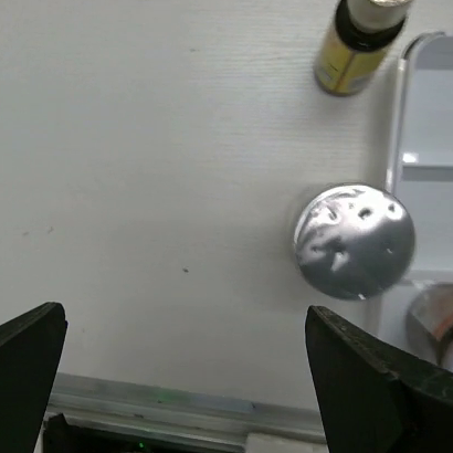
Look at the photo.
[request] Could you estimate how far the dark-brown bottle is from the fingertips of the gripper?
[reply] 17.7 cm
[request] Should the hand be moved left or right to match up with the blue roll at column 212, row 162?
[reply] Blue roll not visible
